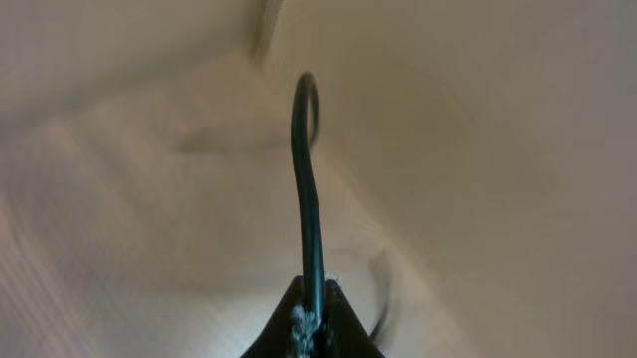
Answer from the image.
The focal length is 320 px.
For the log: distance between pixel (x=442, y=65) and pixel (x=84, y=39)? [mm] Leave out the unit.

414

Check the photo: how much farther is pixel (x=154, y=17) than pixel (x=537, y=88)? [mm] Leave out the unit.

153

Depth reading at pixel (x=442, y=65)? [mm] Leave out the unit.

327

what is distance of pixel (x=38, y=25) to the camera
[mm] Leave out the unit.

337

